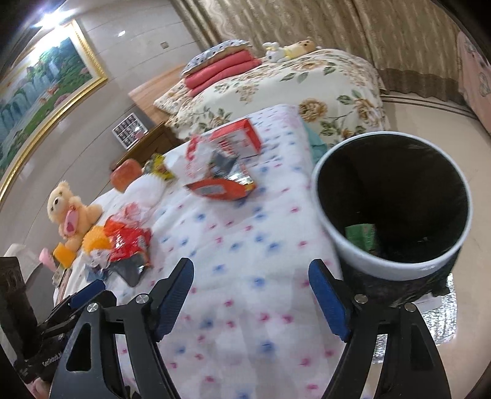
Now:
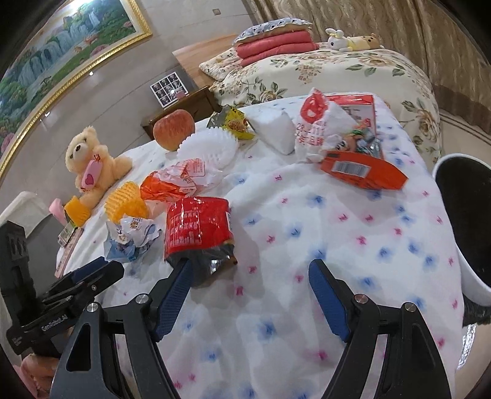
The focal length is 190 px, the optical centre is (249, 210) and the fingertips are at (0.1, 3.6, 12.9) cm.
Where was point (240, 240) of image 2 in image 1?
[157, 252]
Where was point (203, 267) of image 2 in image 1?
[135, 272]
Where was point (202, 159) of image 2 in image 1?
[138, 201]
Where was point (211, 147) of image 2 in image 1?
[143, 191]
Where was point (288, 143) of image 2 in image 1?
[194, 175]
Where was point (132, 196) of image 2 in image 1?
[99, 236]
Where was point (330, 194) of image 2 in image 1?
[208, 211]
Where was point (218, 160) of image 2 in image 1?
[149, 200]
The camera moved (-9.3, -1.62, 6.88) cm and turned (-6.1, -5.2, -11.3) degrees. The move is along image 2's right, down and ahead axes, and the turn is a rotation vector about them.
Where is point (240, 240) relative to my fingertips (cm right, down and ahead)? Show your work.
In image 1: (157, 252)
Lens distortion: too large to triangulate
Depth by eye ≈ 15.4 cm
Right of the camera = (x − centre x) × depth ÷ focal length = (240 − 249) × 15.4 ÷ 190 = -0.7 cm
Down from the camera = (y − centre y) × depth ÷ focal length = (240 − 210) × 15.4 ÷ 190 = 2.4 cm
Offset = (right, down, depth) − fingertips = (-0.7, 2.4, 15.4) − (0.1, 3.6, 12.9) = (-0.8, -1.2, 2.5) cm
Between the fingers? no
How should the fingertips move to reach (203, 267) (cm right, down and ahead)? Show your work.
In image 1: (135, 272)
Lens distortion: too large to triangulate
Depth by eye ≈ 12.4 cm
Right of the camera ≈ -3.2 cm
Down from the camera ≈ 3.9 cm
Offset = (right, down, depth) − fingertips = (-3.2, 3.9, 12.4) − (0.1, 3.6, 12.9) = (-3.3, 0.3, -0.5) cm
Between the fingers? maybe
